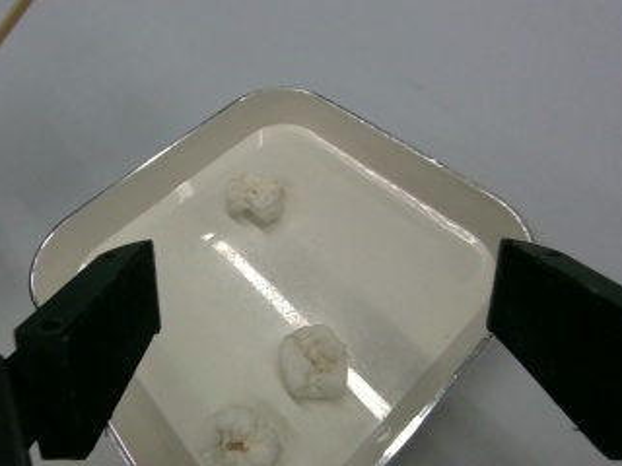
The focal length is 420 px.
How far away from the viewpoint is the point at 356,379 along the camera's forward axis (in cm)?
14.2

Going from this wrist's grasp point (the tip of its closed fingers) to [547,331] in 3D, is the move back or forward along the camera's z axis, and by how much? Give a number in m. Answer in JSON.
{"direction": "back", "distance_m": 0.027}

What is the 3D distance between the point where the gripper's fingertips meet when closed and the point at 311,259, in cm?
5.7

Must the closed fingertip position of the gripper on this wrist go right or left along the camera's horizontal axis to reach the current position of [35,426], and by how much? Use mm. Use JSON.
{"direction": "left", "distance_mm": 44}

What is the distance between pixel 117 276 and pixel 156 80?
21.1cm

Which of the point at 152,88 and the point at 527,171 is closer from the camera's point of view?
the point at 527,171

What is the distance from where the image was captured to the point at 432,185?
6.89 inches

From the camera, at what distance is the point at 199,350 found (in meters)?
0.152

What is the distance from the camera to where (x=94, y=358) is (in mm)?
68

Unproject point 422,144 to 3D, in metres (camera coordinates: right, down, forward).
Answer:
(0.052, -0.042, 0.203)

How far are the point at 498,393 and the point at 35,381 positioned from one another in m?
0.132

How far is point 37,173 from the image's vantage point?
0.214m

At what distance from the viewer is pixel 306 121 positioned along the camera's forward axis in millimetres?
209

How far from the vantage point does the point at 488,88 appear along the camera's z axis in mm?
221

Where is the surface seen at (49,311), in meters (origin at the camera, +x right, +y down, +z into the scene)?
(-0.043, 0.013, 0.066)

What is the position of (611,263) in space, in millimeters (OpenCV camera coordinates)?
(111, 11, 162)

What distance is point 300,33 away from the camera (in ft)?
0.870

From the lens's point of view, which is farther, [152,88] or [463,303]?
[152,88]

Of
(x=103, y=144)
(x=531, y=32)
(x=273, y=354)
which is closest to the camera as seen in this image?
(x=273, y=354)

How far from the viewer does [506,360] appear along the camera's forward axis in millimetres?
145

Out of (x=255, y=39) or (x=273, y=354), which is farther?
(x=255, y=39)

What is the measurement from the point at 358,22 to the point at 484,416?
9.12 inches

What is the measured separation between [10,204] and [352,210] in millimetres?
171

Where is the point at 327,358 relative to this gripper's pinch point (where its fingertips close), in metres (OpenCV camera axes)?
(0.003, 0.034, 0.025)

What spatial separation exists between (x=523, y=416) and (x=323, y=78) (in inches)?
7.35

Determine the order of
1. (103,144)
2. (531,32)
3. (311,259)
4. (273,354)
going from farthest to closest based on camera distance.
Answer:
1. (531,32)
2. (103,144)
3. (311,259)
4. (273,354)

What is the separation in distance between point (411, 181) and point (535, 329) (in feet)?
0.333
